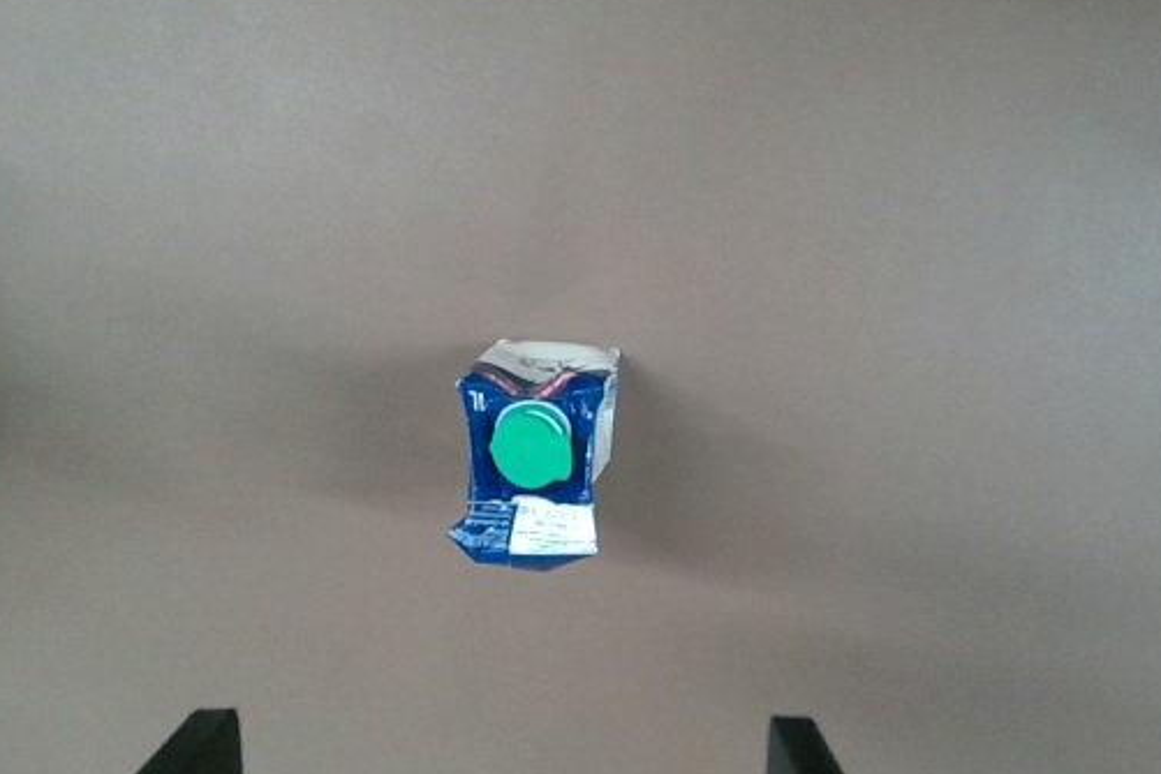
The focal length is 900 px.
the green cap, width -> 0.030 m.
